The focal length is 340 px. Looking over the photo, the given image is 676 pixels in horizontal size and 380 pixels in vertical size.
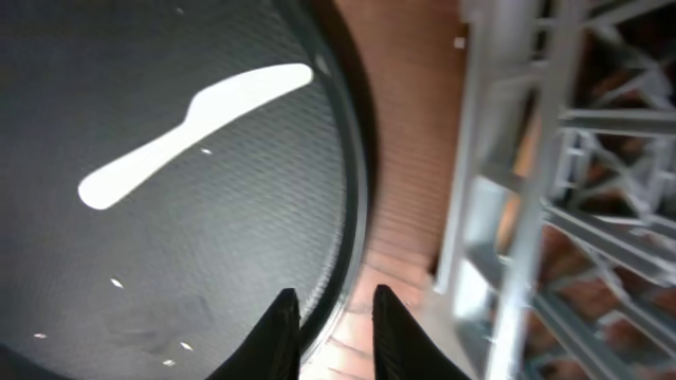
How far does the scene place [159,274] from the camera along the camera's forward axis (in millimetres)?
242

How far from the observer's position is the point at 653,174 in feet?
0.63

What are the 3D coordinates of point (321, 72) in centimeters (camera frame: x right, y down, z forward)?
(-1.0, -6.9, 20.0)

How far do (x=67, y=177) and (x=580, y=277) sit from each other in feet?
1.13

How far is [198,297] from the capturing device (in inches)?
9.55

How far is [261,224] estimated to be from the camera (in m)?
0.23

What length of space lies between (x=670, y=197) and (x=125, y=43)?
1.098 feet

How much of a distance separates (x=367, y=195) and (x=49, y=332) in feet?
0.89

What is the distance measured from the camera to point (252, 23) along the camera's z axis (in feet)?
0.65

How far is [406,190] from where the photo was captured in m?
0.21

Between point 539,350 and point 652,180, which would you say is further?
point 539,350

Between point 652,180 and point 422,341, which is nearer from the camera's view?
point 422,341

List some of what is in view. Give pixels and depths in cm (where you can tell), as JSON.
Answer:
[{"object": "rack", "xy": [508, 159]}, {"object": "white plastic spoon", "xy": [190, 133], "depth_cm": 21.6}]

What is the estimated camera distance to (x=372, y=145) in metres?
0.21

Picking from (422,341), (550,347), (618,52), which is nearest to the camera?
(422,341)

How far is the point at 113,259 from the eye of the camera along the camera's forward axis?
0.24m

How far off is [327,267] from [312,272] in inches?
0.43

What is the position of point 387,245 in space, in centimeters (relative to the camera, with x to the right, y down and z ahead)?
(3.2, 3.5, 22.2)
